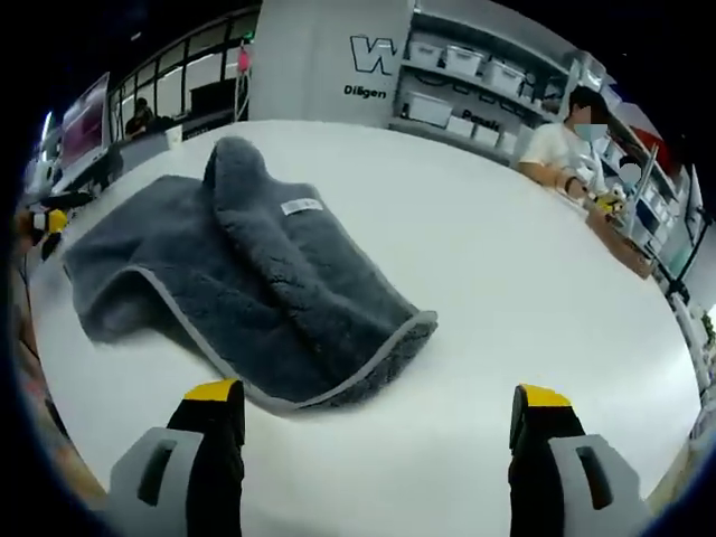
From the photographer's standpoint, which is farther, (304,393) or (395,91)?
(395,91)

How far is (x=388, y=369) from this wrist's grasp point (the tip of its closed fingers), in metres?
0.022

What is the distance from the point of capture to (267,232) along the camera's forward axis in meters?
0.207

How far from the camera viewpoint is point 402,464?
112 millimetres

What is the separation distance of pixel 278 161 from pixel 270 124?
58.7 centimetres

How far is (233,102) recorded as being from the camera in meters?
1.814

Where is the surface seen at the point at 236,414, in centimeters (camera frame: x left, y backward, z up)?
(5.5, -7.4, -5.6)

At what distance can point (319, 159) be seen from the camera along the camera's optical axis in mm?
454

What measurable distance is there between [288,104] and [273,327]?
9.349ft

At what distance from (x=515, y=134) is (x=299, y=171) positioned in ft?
7.983

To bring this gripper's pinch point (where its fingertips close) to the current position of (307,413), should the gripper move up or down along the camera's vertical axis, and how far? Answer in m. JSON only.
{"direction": "down", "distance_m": 0.031}

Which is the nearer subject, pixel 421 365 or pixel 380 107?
pixel 421 365

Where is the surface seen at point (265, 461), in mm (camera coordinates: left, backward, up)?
(62, -100, -110)

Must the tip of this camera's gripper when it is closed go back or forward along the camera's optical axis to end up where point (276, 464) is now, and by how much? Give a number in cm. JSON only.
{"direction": "back", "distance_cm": 2.7}

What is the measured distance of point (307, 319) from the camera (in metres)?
0.160

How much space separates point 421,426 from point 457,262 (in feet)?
0.619

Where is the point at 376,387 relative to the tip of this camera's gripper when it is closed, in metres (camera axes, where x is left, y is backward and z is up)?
(0.007, -0.018, -0.018)

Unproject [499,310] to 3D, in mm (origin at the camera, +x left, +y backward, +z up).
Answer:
(-135, -218, -34)

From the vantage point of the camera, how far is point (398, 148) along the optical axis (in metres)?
0.635

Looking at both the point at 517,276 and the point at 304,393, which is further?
the point at 517,276

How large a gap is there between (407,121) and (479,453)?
223.6cm

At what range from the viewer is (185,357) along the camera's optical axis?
0.436ft

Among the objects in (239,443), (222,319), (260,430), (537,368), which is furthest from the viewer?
(537,368)

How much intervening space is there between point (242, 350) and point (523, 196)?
745 millimetres

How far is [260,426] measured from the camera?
115 mm

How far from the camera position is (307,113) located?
213.9cm

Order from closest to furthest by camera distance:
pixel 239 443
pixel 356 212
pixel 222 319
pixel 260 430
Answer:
pixel 239 443 < pixel 260 430 < pixel 222 319 < pixel 356 212
